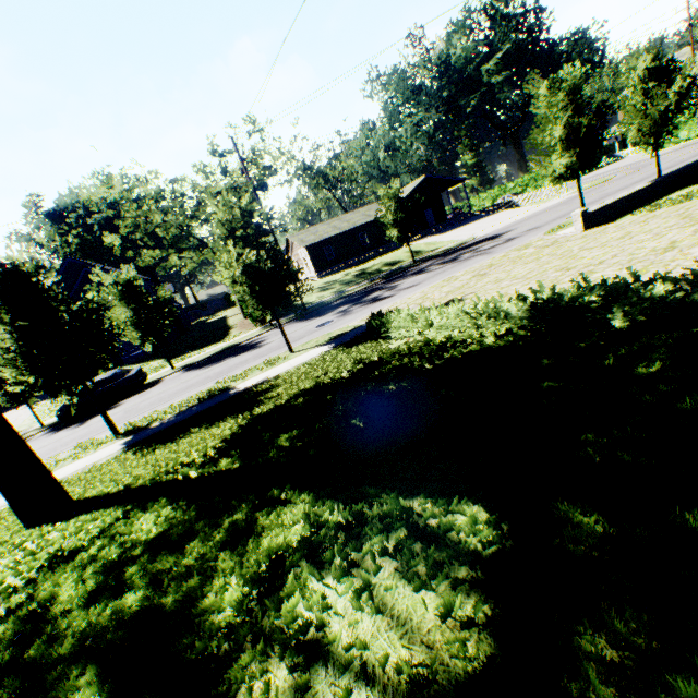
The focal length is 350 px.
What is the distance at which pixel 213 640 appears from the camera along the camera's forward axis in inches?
90.9

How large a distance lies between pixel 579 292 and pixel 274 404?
6142 millimetres

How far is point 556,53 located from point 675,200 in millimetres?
77224

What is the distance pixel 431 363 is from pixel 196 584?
4161 mm

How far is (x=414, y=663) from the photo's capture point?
169cm

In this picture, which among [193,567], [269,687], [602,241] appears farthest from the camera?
[602,241]

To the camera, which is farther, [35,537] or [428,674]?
[35,537]

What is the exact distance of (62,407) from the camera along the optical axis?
19703 mm

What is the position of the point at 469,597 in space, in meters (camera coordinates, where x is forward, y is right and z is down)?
(1.89, 0.65, 1.34)

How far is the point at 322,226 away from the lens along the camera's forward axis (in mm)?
46094

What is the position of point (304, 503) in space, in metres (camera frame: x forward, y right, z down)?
(3.28, -0.42, 1.45)

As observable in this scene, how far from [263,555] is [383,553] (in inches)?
40.4

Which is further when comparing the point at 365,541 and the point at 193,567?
the point at 193,567

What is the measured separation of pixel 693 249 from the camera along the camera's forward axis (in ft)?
21.9

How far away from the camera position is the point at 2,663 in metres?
2.93

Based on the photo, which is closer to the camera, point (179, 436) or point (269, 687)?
point (269, 687)

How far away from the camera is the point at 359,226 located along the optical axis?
44.0 meters

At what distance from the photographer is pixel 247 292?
12.8 metres

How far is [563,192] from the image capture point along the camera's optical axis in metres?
35.1

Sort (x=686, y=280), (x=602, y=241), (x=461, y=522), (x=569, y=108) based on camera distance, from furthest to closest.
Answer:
(x=569, y=108)
(x=602, y=241)
(x=686, y=280)
(x=461, y=522)

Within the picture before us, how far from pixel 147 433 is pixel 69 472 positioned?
237 cm

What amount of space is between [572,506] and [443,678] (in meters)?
1.20

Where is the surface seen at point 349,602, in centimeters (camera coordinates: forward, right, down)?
(215, 0, 156)
